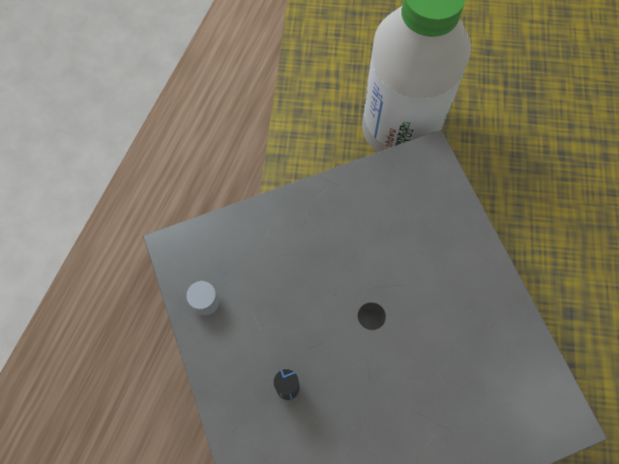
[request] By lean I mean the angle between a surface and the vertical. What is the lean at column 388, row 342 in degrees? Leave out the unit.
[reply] 90
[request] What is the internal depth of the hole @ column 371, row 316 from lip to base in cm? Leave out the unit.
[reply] 1.6
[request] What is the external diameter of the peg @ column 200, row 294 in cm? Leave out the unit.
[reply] 1.5
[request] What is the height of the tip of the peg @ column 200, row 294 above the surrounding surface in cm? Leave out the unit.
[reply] 1.4
